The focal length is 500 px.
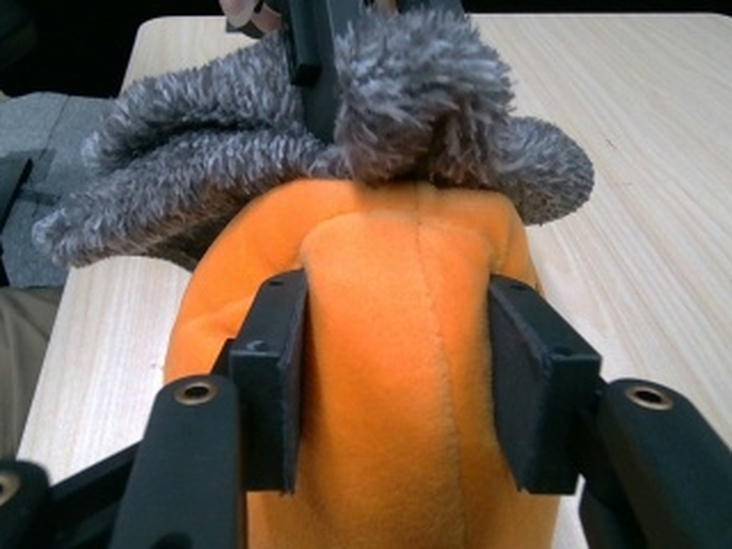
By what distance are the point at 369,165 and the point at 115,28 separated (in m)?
1.284

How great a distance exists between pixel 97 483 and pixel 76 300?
0.201 metres

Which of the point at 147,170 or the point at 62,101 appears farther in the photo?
the point at 62,101

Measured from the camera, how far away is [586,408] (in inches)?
2.84

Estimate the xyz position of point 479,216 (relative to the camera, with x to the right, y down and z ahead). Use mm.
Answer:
(26, -13, 116)

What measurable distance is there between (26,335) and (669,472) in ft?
1.157

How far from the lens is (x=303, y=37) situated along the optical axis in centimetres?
10.7

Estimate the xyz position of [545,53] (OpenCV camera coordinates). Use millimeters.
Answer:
(159, -197, 449)

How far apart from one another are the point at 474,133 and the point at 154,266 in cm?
20.0

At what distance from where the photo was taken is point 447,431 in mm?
78

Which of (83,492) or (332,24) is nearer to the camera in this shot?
(83,492)

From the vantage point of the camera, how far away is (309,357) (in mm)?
85

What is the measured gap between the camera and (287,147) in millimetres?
114

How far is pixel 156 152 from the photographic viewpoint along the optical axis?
0.124m

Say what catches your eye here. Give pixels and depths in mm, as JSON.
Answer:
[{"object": "orange plush toy", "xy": [408, 378], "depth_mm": 79}]

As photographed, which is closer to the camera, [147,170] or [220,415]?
[220,415]

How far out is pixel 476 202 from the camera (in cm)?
11.6

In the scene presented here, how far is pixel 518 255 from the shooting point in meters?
0.128
